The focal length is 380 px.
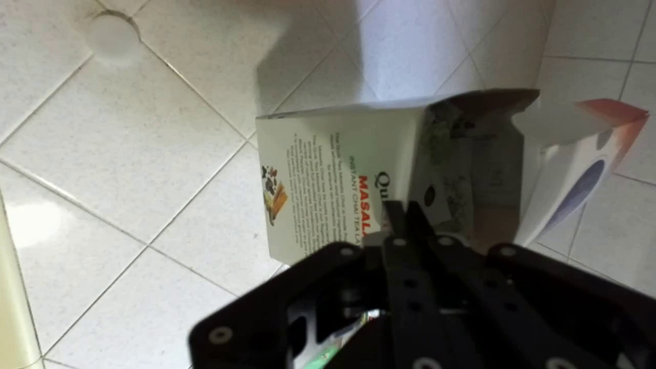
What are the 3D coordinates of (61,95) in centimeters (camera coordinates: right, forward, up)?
(-16.4, 22.8, 5.5)

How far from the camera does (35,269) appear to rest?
0.829ft

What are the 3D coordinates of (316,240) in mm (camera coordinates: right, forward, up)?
(-8, 221, -32)

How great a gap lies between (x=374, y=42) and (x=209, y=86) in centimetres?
14.5

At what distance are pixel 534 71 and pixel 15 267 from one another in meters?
0.526

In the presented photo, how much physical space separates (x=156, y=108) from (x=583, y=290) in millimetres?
257

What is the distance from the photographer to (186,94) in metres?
0.263

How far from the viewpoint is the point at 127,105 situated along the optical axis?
0.248m

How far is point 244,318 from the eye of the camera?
90 millimetres

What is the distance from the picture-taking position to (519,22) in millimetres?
407

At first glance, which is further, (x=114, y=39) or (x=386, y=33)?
(x=386, y=33)

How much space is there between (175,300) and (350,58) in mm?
250

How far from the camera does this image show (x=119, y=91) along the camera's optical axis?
24.3 centimetres

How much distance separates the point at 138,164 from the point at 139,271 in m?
0.086

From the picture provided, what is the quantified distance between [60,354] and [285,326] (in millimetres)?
282

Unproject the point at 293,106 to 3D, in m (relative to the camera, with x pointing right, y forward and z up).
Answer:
(-0.030, 0.307, 0.065)

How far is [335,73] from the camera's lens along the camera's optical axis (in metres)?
0.316

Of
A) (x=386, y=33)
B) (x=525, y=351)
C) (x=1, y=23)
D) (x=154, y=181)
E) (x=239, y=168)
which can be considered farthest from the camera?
(x=386, y=33)

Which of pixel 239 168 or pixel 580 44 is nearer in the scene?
pixel 239 168

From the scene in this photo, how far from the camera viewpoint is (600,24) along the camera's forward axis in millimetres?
388

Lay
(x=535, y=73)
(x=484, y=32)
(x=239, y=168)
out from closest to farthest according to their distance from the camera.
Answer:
1. (x=239, y=168)
2. (x=484, y=32)
3. (x=535, y=73)

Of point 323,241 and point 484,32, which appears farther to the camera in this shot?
point 484,32

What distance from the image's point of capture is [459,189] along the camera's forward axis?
190 mm
